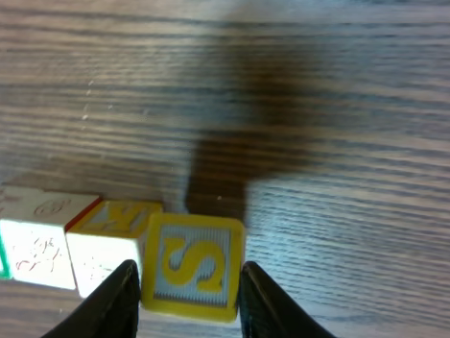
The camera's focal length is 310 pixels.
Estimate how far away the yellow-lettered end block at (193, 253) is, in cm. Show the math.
Physical size ≈ 3.1 cm
Edge pixels: (187, 316), (197, 215)
Size in pixels = √((197 − 187)² + (316 − 215)²) = 101 px
Depth = focal length × physical size ÷ size in pixels = 310 × 3.1 ÷ 101 = 9.5 cm
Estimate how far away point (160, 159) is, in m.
0.13
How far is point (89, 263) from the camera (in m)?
0.12
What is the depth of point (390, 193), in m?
0.11
